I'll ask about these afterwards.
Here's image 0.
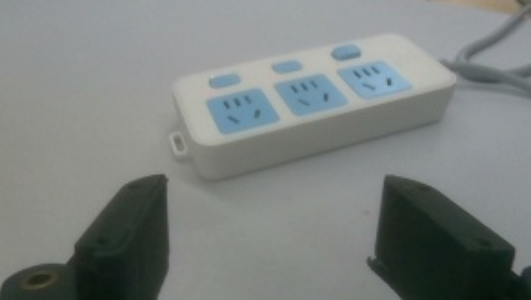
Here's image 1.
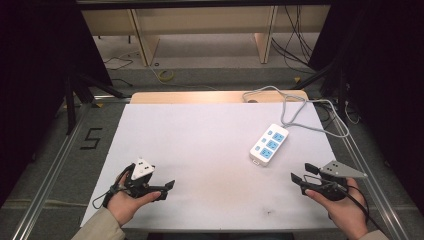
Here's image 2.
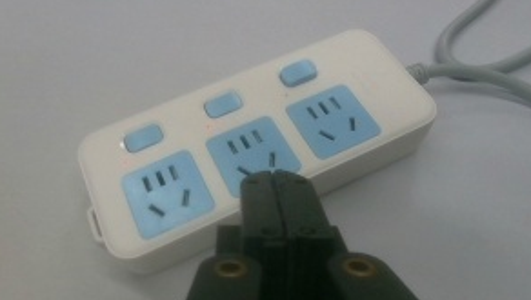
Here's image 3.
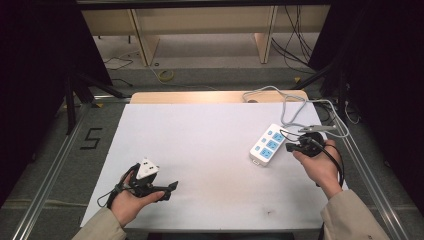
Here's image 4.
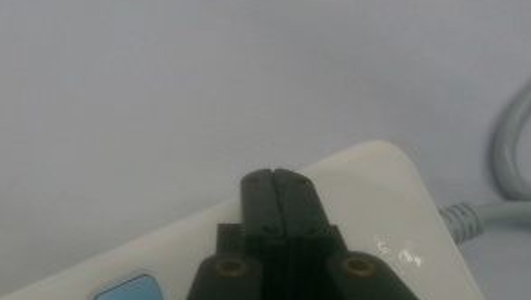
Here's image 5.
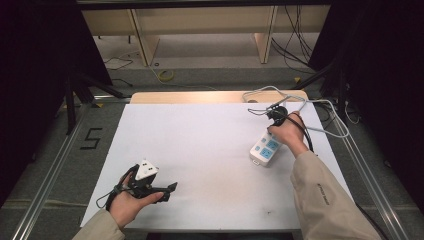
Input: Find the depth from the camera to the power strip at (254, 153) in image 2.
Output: 183 mm
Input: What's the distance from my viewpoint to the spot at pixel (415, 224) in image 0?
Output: 85 mm
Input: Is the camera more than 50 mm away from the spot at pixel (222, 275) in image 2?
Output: yep
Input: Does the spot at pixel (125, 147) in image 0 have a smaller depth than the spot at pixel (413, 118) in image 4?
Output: nope
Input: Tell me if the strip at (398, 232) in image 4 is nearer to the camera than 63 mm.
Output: nope
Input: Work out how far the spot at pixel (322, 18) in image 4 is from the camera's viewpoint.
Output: 171 mm
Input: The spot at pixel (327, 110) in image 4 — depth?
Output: 160 mm
